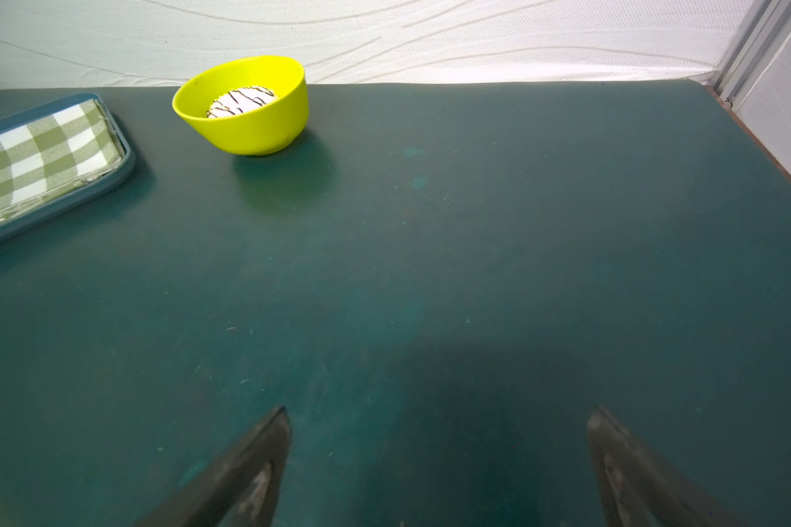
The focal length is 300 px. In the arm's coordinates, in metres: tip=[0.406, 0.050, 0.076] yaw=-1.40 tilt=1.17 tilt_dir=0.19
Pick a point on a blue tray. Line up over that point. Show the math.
Blue tray: at (107, 182)
Spot straight below the gripper: (439, 459)
Gap right in the image ≈ -0.304 m
Gap up in the image ≈ 0.200 m
Image right, in the arm's axes = (cos(yaw), sin(yaw)) = (cos(-1.40), sin(-1.40)) = (0.170, -0.985)
Image up, in the arm's axes = (-sin(yaw), cos(yaw)) = (0.985, 0.170)
Move = gap right · image right + gap up · image up = -0.304 · (0.170, -0.985) + 0.200 · (0.985, 0.170) = (0.145, 0.333) m
Goal = tip + move = (0.406, 0.050) + (0.145, 0.333) = (0.551, 0.383) m
Length of the move = √(0.145² + 0.333²) = 0.363 m
Lined up before moving (within 0.02 m)? 0.363 ≥ 0.02, so no
